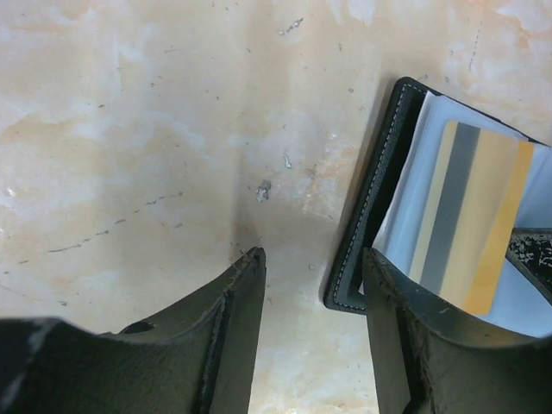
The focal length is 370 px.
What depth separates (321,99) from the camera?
0.150m

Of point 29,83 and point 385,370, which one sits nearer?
point 385,370

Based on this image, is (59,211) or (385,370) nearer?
(385,370)

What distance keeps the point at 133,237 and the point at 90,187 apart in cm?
2.3

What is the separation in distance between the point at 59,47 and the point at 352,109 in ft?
0.349

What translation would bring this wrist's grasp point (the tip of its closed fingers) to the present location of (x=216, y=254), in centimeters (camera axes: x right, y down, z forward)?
(-3.7, 0.0, 0.2)

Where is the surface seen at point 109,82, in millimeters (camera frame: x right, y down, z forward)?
(-56, -42, 132)

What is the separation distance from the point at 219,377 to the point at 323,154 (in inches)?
3.97

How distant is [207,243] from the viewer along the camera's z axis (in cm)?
14.9

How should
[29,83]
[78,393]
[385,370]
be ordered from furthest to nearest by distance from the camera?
[29,83]
[385,370]
[78,393]

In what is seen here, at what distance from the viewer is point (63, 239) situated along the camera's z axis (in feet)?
0.448

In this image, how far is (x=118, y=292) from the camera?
0.144m

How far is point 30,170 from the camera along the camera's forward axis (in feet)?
0.429

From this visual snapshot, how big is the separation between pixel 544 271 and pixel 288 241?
11.8cm

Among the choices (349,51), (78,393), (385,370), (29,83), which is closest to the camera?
(78,393)

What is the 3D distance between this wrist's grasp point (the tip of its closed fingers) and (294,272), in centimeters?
1.5

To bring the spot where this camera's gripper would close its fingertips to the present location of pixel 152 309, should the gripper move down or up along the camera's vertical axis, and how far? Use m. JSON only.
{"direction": "down", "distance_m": 0.020}

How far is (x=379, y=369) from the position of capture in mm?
104

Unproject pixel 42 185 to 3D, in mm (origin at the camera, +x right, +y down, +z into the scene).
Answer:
(-78, -7, 132)

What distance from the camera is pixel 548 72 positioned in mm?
177

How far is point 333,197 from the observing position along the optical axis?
0.159m

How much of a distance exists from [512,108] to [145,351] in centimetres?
19.7

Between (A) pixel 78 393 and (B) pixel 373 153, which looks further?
(B) pixel 373 153

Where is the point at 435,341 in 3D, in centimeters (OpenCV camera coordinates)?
(2.6, 2.2, 5.9)

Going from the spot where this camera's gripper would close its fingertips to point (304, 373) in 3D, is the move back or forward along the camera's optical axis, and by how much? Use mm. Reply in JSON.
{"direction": "forward", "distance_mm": 21}

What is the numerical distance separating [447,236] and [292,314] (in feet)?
0.251

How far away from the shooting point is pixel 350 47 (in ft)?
0.492
